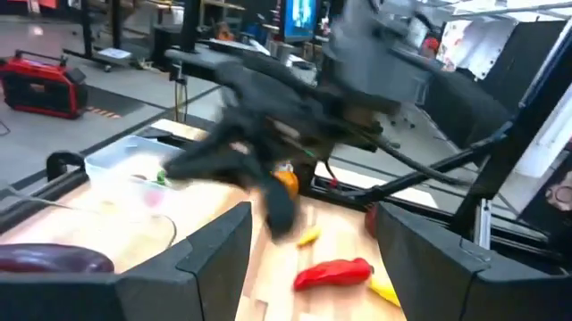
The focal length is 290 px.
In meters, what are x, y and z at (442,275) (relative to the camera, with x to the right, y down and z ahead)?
(0.036, 0.026, 0.067)

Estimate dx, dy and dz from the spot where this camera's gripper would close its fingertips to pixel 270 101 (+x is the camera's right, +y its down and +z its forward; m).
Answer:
(-0.024, -0.066, 0.110)

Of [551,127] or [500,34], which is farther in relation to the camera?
[551,127]

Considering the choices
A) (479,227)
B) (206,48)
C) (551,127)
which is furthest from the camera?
(551,127)

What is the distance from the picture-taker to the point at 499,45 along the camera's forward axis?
3.36 meters

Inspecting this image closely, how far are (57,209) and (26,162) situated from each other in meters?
1.96

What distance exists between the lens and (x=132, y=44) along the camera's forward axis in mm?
4398

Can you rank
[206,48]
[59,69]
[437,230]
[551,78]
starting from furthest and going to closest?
[59,69], [206,48], [551,78], [437,230]

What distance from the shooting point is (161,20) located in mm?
4761

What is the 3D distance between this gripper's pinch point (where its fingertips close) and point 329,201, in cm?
53.4

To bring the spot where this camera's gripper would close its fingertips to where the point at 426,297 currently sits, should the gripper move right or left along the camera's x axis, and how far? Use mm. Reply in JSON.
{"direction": "right", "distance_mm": 25}

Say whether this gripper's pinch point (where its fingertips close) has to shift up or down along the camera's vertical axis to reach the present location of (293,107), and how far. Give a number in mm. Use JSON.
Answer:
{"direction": "up", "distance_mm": 66}

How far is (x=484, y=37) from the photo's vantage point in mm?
3592

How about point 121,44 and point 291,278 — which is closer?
point 291,278

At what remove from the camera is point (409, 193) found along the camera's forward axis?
748mm

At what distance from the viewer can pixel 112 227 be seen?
43.1 cm

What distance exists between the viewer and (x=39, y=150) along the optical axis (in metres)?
2.00

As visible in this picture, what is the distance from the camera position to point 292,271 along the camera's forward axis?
441 mm

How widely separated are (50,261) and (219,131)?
251 millimetres

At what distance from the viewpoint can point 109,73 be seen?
3.71m

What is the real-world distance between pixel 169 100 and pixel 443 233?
3.67 meters

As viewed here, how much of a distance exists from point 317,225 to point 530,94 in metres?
0.44

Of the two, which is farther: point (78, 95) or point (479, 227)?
point (78, 95)

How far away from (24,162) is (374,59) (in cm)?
242.0

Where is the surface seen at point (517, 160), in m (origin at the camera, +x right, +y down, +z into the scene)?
(0.427, -0.006, 0.535)

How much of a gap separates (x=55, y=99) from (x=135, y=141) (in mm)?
2492

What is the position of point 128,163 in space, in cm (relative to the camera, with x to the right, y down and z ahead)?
(-31.2, 0.1, 56.0)
